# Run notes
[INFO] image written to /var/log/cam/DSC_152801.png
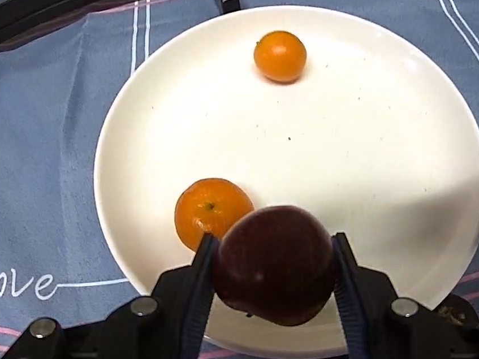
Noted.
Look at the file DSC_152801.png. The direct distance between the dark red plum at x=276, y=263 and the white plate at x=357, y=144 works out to 16 centimetres.
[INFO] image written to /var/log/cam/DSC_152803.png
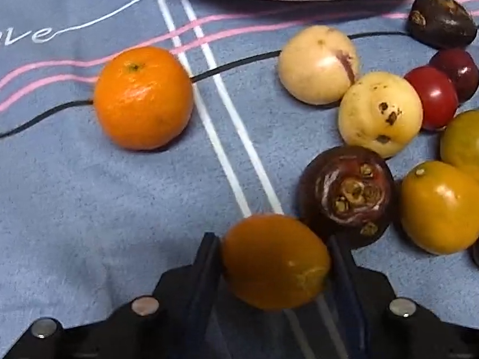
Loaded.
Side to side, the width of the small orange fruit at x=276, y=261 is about 3 centimetres.
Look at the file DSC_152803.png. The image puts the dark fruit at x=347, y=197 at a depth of 13 centimetres.
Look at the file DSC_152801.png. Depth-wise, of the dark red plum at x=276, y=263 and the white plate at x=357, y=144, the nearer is the dark red plum.
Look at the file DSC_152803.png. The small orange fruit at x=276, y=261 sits 10 centimetres from the camera.
